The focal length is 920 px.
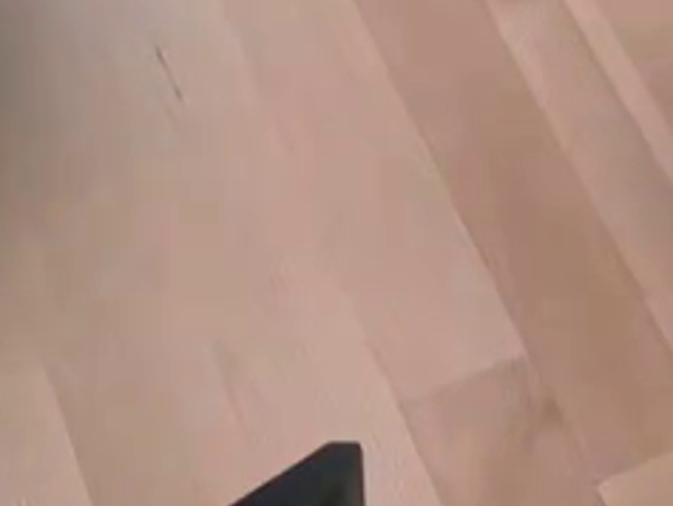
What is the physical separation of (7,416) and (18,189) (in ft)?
0.257

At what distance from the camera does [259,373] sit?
0.989 feet

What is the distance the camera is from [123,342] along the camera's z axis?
30.5 cm

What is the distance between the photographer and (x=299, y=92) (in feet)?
1.161

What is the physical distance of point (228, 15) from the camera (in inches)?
14.48

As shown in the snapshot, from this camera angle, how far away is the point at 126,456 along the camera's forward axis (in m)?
0.288

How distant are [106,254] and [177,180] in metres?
0.036

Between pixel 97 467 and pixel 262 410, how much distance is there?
0.051 m

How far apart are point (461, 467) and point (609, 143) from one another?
14.3 centimetres

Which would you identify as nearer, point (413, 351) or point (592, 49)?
point (413, 351)

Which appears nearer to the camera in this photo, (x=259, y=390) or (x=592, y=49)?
(x=259, y=390)

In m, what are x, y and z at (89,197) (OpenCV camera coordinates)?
(-0.080, -0.018, 0.329)

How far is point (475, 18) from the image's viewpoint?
37.5 centimetres

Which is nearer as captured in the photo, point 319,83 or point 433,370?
point 433,370

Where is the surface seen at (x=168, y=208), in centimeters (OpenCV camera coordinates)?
(-5.5, -1.4, 32.8)

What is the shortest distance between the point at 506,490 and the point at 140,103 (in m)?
0.186

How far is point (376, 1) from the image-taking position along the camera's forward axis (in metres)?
0.376

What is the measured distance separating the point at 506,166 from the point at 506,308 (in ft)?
0.191

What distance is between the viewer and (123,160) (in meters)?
0.336

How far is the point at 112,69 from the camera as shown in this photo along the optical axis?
0.352 metres

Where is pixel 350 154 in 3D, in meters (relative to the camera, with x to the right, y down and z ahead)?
(0.007, -0.035, 0.342)
